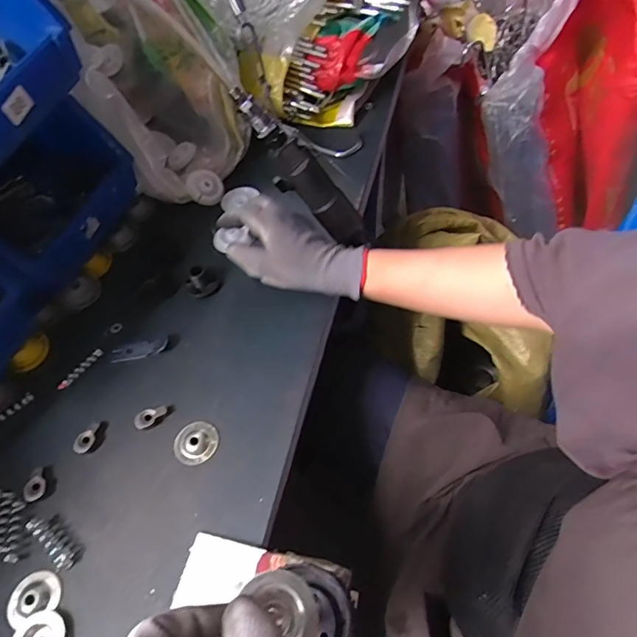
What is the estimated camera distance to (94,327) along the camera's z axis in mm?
499

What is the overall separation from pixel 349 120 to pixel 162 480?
52.7cm

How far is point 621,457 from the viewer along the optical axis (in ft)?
1.225

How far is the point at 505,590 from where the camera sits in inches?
14.58

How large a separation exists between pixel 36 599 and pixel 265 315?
31.0 cm

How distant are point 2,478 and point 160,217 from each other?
33.5cm

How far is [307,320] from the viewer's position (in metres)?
0.478

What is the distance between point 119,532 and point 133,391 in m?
0.130

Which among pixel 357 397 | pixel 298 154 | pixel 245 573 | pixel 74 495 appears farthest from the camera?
pixel 357 397

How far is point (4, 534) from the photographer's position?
384 millimetres

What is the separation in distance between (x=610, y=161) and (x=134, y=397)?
104.4 centimetres

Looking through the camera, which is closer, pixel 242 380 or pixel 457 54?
pixel 242 380

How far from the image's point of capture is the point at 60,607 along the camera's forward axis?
35.2cm

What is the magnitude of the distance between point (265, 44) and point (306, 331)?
0.399 metres

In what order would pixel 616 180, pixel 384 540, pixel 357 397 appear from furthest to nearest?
pixel 616 180 → pixel 357 397 → pixel 384 540

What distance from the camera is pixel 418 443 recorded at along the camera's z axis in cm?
51.7

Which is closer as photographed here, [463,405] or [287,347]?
[287,347]

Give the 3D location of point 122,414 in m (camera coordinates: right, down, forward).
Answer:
(-0.191, 0.093, 0.438)

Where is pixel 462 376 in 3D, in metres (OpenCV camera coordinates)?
(0.265, 0.107, 0.830)

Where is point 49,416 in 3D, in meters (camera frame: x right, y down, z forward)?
(-0.264, 0.096, 0.442)

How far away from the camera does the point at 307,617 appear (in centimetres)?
20.9

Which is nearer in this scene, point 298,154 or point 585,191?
point 298,154

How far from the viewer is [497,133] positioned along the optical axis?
91.1 centimetres
